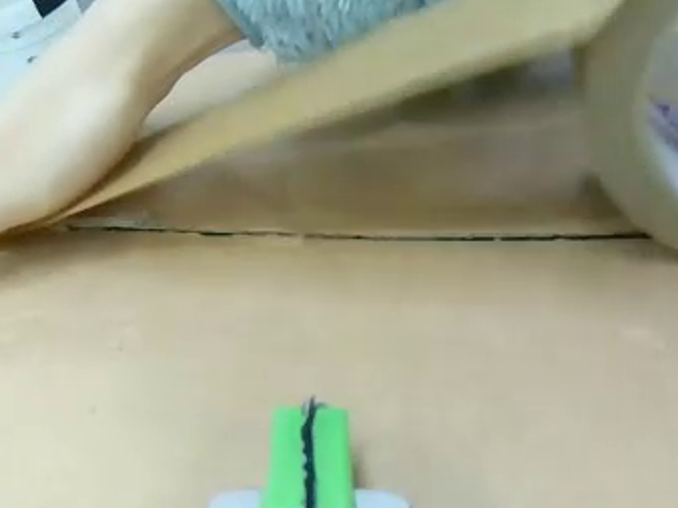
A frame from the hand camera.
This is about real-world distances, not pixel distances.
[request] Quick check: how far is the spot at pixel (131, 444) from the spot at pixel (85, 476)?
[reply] Looks like 0.6 in.
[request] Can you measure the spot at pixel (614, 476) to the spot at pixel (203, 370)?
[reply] Just about 4.3 in.
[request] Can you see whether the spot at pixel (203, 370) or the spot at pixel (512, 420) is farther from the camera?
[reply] Looks like the spot at pixel (203, 370).
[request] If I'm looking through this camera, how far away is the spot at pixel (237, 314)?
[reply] 8.0 in or so.
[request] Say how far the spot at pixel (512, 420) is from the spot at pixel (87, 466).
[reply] About 4.2 in, straight-line.
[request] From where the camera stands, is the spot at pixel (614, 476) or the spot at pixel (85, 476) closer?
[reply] The spot at pixel (614, 476) is the nearer one.
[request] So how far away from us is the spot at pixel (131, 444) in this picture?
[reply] It's roughly 6.9 in from the lens.
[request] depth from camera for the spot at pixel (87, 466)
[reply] 6.8 in.
